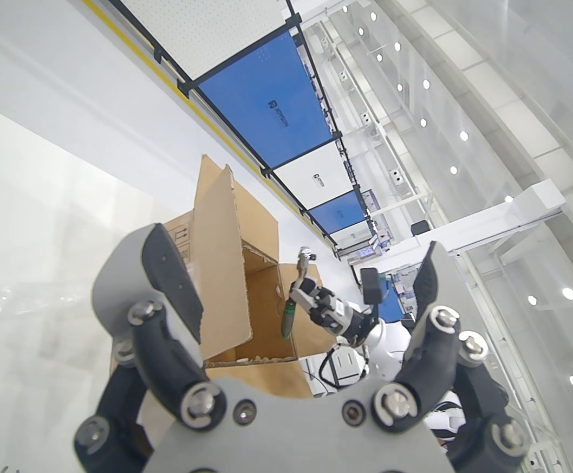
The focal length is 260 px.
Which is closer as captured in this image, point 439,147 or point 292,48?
point 292,48

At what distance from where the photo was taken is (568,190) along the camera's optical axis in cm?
396.3

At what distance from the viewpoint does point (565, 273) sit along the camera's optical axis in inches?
180.77

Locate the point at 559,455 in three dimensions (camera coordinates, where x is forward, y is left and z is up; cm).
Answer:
(481.9, -614.2, -500.1)

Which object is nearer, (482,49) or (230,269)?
(230,269)

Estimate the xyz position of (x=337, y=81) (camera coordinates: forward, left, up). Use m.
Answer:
(6.795, -1.364, 4.211)

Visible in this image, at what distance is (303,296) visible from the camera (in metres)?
0.46

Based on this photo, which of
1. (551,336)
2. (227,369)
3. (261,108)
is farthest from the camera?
(551,336)

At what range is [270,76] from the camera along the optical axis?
234.0 cm

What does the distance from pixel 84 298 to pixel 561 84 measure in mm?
6184

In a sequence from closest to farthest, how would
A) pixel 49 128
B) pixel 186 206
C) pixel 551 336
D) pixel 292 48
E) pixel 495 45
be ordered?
pixel 49 128, pixel 186 206, pixel 292 48, pixel 495 45, pixel 551 336

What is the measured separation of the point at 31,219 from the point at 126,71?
1.87 meters

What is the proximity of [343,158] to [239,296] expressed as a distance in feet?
11.78

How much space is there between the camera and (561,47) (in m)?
3.19

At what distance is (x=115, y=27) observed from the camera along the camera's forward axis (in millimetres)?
1716

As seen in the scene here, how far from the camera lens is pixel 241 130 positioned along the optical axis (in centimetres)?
285.4

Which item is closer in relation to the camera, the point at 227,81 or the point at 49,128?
the point at 49,128

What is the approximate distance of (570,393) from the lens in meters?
4.84

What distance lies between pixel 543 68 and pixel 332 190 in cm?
406.3

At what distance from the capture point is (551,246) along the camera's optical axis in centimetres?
479.5

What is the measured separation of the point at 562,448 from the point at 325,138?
27.707ft

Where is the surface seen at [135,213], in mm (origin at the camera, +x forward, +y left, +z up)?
(521, 302, 47)

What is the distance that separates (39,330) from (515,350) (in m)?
7.97
